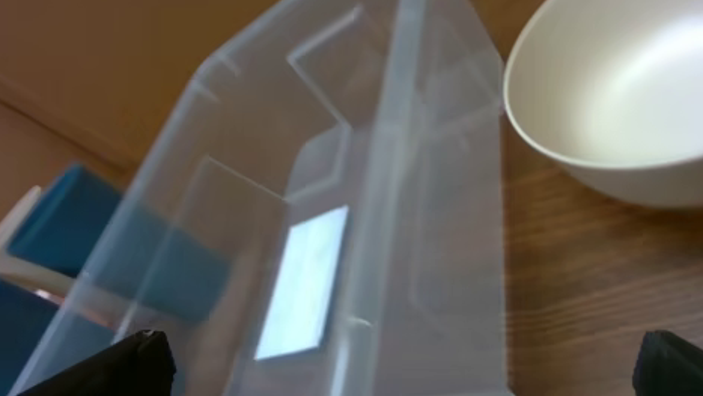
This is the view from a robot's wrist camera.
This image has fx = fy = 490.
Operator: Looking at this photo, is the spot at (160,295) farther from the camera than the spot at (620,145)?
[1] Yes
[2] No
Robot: [1] Yes
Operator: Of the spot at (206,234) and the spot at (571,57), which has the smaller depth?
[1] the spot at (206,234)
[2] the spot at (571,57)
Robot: [2] the spot at (571,57)
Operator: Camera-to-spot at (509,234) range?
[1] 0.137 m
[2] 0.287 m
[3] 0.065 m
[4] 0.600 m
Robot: [2] 0.287 m
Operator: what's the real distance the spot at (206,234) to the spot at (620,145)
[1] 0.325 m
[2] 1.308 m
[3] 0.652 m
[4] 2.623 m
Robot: [1] 0.325 m
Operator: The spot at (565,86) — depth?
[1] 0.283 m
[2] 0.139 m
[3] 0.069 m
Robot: [1] 0.283 m
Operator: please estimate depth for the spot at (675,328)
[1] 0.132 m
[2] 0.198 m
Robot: [2] 0.198 m
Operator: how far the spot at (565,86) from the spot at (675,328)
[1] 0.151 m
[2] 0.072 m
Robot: [1] 0.151 m
